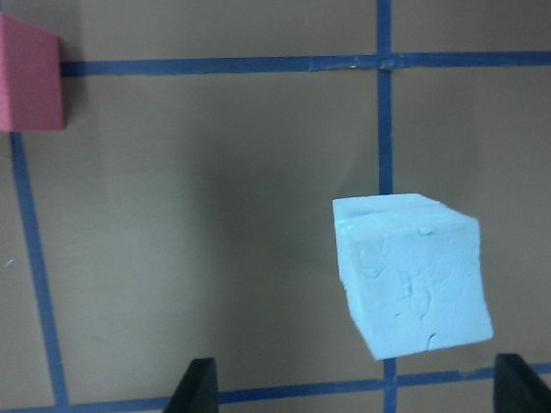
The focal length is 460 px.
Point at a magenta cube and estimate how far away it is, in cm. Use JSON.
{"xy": [29, 49], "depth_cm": 25.3}
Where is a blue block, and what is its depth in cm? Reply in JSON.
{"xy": [409, 250], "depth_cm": 20.6}
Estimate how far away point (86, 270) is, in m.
0.31
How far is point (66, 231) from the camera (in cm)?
30.6
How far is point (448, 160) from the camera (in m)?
0.32
